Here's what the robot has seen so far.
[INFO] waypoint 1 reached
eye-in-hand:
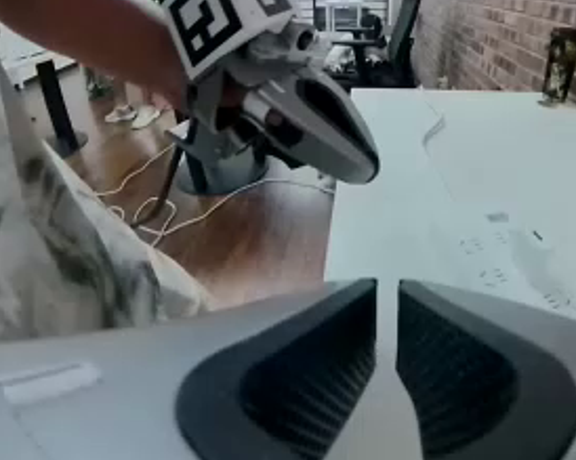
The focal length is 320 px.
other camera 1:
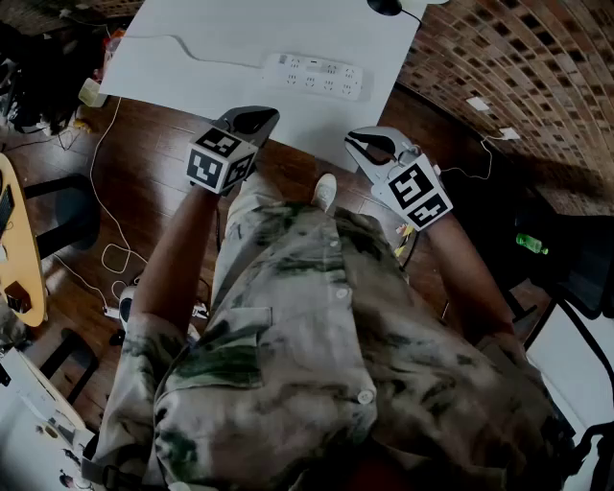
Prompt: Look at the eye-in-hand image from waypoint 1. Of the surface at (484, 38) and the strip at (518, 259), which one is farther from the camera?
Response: The surface at (484, 38), by depth.

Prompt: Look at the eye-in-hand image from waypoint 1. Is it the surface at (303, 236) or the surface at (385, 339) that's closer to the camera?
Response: Pretty sure it's the surface at (385, 339).

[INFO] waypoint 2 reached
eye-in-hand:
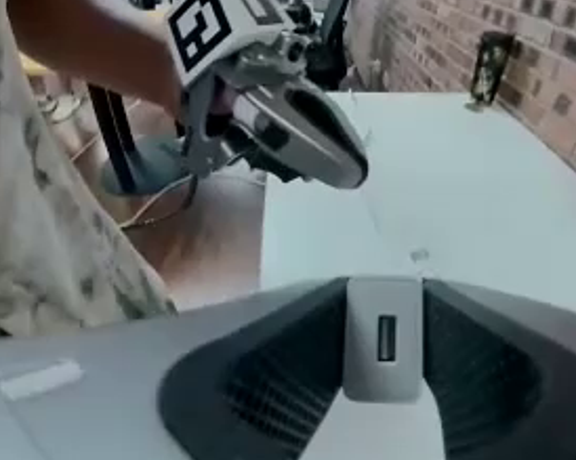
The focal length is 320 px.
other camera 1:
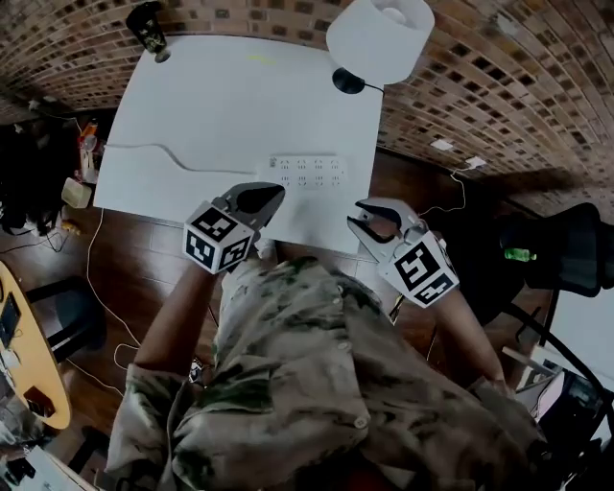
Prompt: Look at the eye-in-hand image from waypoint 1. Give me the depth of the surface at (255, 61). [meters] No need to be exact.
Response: About 0.20 metres.

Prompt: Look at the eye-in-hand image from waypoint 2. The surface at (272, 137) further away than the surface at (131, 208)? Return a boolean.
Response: false

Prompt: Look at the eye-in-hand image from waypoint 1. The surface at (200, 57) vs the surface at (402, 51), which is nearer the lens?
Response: That would be the surface at (200, 57).

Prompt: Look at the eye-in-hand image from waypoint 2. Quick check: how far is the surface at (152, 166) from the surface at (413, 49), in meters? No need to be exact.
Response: About 1.44 metres.

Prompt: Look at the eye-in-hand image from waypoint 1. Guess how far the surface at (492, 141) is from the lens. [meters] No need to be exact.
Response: Depth: 0.45 metres.

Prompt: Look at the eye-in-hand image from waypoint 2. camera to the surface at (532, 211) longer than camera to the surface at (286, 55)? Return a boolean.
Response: true

